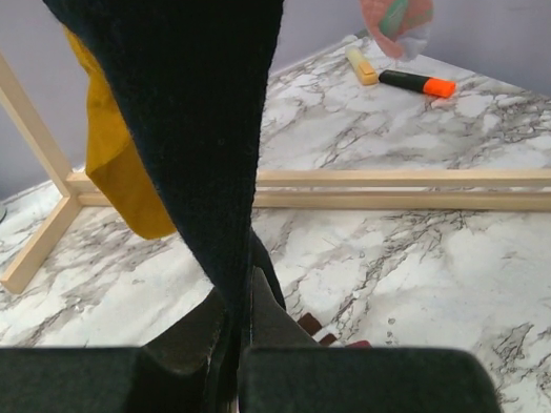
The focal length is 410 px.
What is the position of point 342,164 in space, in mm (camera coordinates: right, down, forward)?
(77, -49, 485)

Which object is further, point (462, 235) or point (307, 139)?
point (307, 139)

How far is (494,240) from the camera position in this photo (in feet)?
1.22

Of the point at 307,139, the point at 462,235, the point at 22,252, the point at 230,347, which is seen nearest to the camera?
the point at 230,347

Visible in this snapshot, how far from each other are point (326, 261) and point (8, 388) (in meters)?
0.36

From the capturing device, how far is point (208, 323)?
0.09 meters

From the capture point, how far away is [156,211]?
11.46 inches

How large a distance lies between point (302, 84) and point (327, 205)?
284 millimetres

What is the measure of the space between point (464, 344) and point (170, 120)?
0.31 metres

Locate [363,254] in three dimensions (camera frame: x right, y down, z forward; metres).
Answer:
(0.081, 0.045, 0.382)

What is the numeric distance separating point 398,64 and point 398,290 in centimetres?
42.1

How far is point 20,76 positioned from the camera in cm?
48.7

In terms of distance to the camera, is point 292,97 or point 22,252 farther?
point 292,97

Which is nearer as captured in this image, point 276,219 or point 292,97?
point 276,219

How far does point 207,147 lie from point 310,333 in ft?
0.92

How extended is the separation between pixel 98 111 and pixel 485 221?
34.4 cm

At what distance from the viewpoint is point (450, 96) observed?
55.5cm

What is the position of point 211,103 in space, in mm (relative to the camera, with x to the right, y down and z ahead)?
(-9, -15, 62)

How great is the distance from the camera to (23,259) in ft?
1.36

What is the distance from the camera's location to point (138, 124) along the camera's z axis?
6.0 centimetres

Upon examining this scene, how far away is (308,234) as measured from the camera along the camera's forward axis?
0.41 meters

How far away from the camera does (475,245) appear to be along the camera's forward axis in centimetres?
37.2

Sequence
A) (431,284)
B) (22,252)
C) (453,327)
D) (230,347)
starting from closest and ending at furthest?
(230,347) < (453,327) < (431,284) < (22,252)
